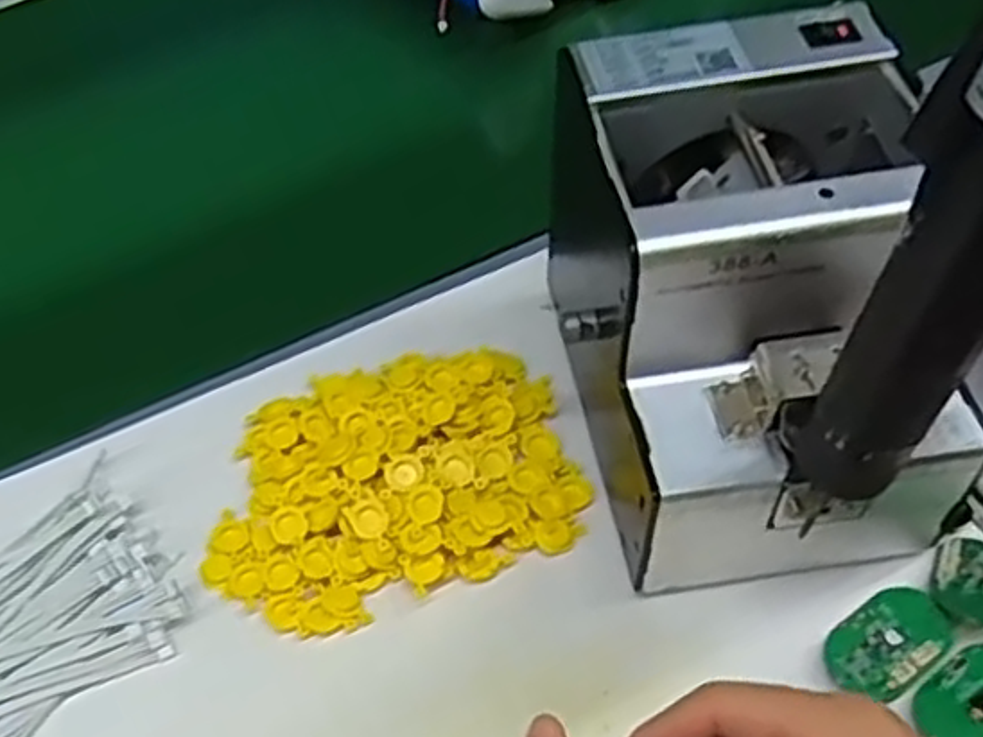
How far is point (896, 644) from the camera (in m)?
0.42
